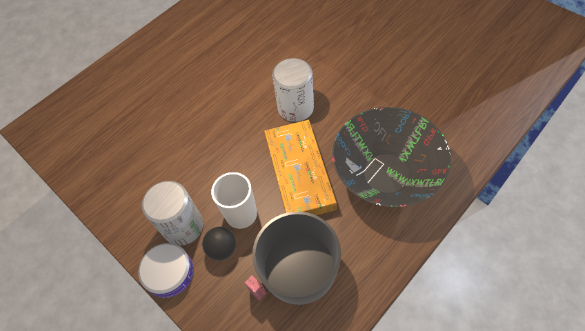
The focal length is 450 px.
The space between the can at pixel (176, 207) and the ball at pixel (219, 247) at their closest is 22 millimetres.
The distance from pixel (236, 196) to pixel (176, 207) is 132 millimetres.
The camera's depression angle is 60 degrees.
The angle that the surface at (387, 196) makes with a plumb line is 42 degrees.
